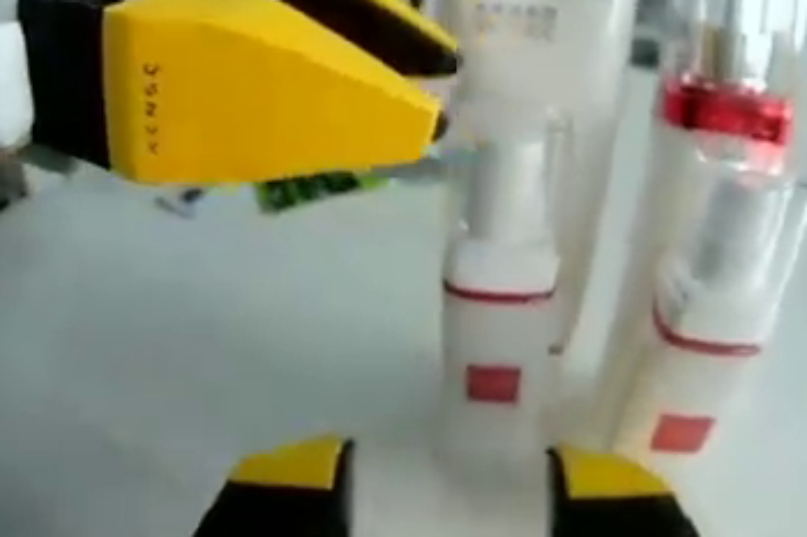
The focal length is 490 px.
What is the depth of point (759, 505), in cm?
12.7
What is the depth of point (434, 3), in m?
1.56
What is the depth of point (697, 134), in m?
0.11
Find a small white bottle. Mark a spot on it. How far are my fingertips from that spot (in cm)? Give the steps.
Where the fingertips would meet: pixel (491, 419), depth ≈ 12.8 cm
Small white bottle: pixel (499, 323), depth ≈ 11.7 cm
Forward = object depth - fingertip depth = 11.7 - 12.8 = -1.1 cm
Right of the fingertips ≈ 0.1 cm
Down from the fingertips ≈ -3.0 cm
Total distance = sqrt(forward^2 + right^2 + down^2) = sqrt((-1.1)^2 + 0.1^2 + (-3.0)^2) = 3.2 cm
